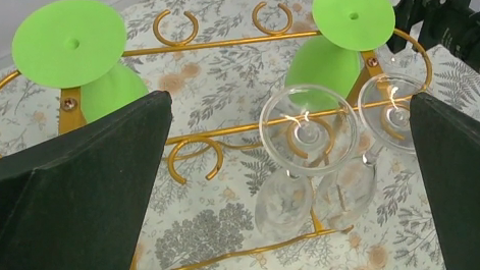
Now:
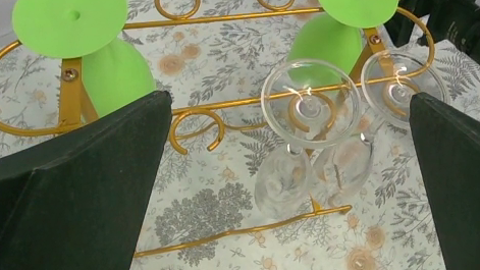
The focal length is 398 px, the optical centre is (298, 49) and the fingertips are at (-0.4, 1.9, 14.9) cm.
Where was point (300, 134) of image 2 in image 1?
[299, 160]
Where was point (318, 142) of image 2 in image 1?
[317, 168]
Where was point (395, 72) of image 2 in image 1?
[393, 95]
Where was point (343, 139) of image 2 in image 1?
[345, 162]
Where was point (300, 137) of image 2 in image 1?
[298, 163]
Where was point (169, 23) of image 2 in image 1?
[168, 50]
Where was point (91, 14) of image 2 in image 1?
[90, 42]
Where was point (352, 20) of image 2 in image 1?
[349, 43]
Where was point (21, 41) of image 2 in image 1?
[21, 71]
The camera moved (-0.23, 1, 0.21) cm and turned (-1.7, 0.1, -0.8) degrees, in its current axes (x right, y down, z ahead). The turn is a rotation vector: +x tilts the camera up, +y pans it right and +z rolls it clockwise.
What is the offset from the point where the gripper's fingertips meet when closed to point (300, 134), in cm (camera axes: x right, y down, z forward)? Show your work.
Same point in image 1: (299, 160)
Lens distortion: small, but the point shifts too little to triangulate reliably
Depth by eye ~ 26.5 cm
Right of the camera = (x - centre x) * depth / focal length = (300 - 298) * 26.5 / 398 = 0.1 cm
Down from the camera = (y - centre y) * depth / focal length = (134 - 49) * 26.5 / 398 = 5.7 cm
From the fingertips = (right, down, depth) - fingertips = (0.1, 5.7, 26.5) - (-0.4, 1.9, 14.9) = (0.5, 3.8, 11.6) cm
If I closed now, would that point be between the fingertips? no
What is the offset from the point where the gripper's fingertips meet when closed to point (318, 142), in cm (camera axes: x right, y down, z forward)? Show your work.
Same point in image 1: (317, 168)
Lens distortion: small, but the point shifts too little to triangulate reliably
Depth by eye ~ 26.0 cm
Right of the camera = (x - centre x) * depth / focal length = (318 - 298) * 26.0 / 398 = 1.3 cm
Down from the camera = (y - centre y) * depth / focal length = (142 - 49) * 26.0 / 398 = 6.1 cm
From the fingertips = (right, down, depth) - fingertips = (1.3, 6.1, 26.0) - (-0.4, 1.9, 14.9) = (1.7, 4.2, 11.1) cm
If I closed now, would that point be between the fingertips? no
